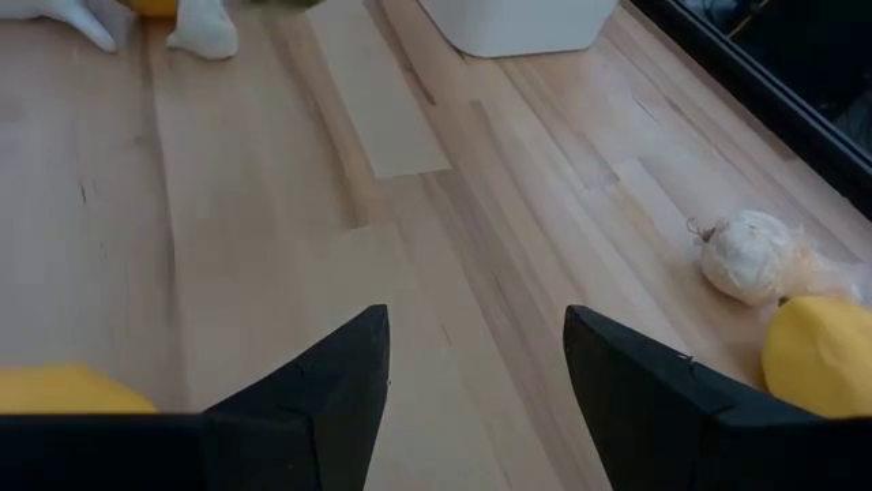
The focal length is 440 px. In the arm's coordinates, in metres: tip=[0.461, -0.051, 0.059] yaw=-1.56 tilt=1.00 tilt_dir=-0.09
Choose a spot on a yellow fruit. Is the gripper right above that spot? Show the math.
Yellow fruit: pixel (819, 338)
Where the gripper would land: (441, 406)
Offset right in the picture ~ 0.142 m
Offset up in the picture ~ 0.021 m
Picture right, in the arm's axes = (cos(yaw), sin(yaw)) = (cos(-1.56), sin(-1.56)) = (0.011, -1.000)
Picture up, in the arm's axes = (-sin(yaw), cos(yaw)) = (1.000, 0.011)
Move = offset right * picture right + offset up * picture up = 0.142 * (0.011, -1.000) + 0.021 * (1.000, 0.011) = (0.023, -0.142) m
Goal = tip + move = (0.461, -0.051) + (0.023, -0.142) = (0.484, -0.193) m
Length of the move = sqrt(0.023**2 + (-0.142)**2) = 0.144 m
Lined up (within 0.02 m)? 0.144 >= 0.02, so no
